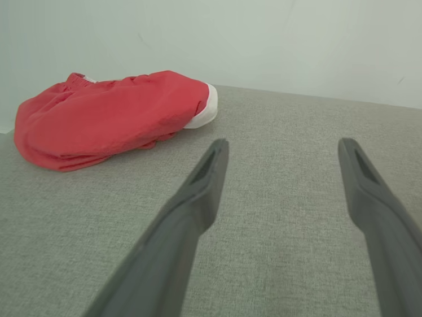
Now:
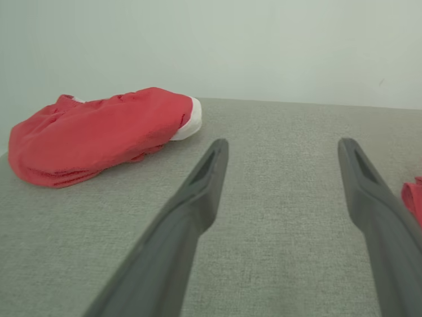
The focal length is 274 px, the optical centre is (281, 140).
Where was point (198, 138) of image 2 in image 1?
[212, 127]
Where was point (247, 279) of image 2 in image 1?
[262, 287]
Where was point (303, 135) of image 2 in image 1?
[323, 131]
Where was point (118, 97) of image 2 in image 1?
[131, 79]
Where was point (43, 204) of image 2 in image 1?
[47, 188]
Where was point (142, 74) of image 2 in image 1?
[156, 57]
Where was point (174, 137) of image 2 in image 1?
[187, 124]
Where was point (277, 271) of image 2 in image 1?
[294, 280]
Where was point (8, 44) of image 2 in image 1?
[21, 17]
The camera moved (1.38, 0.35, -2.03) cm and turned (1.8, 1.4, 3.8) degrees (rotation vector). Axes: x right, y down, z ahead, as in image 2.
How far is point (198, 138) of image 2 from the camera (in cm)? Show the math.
Same point in image 1: (212, 127)
Lens distortion: small
Corrected for the turn = (212, 127) rotated by (-1.8, -1.4, -3.8) degrees = (204, 140)
Shift in x = 204 − 198 = 6 px, too small to triangulate
Depth by eye ≈ 35.0 cm
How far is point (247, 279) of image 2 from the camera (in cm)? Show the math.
Same point in image 1: (262, 287)
Lens distortion: small
Corrected for the turn = (262, 287) rotated by (-1.8, -1.4, -3.8) degrees = (265, 300)
Shift in y = 300 − 279 = 21 px
Pixels from centre = 300 − 140 = 160 px
Depth = (focal length × move down − pixels from centre × move ahead) ÷ shift = (274 × 0.35 − 160 × (-2.03)) ÷ 21 = (95.9 − (-324.8)) ÷ 21 = 420.7 ÷ 21 = 20.0 cm
